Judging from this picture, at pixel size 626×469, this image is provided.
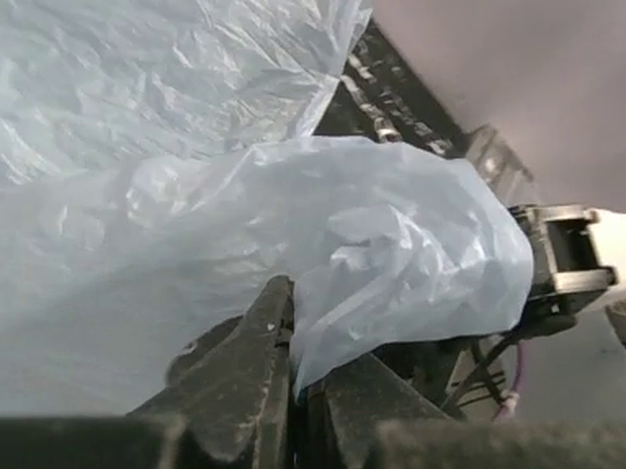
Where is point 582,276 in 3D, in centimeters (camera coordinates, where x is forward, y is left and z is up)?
(47.5, -18.1, -2.8)

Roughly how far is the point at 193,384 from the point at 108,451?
0.189ft

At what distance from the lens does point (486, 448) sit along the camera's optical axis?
3.3cm

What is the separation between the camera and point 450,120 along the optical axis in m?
0.749

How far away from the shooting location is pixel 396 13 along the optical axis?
739 millimetres

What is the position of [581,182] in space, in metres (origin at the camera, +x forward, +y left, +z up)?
(0.794, -0.302, 0.059)

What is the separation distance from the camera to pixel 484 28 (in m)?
0.716

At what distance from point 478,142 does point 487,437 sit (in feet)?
2.491

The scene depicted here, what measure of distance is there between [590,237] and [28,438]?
1.642 ft

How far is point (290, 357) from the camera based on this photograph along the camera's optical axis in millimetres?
101

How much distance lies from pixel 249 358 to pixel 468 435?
67 millimetres

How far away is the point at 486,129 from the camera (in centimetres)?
78.2

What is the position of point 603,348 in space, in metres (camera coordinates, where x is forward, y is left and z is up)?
(0.774, -0.317, -0.124)

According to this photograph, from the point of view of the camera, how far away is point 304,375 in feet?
0.315

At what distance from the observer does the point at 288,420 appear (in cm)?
9.0

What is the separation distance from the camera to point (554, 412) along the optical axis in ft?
2.157
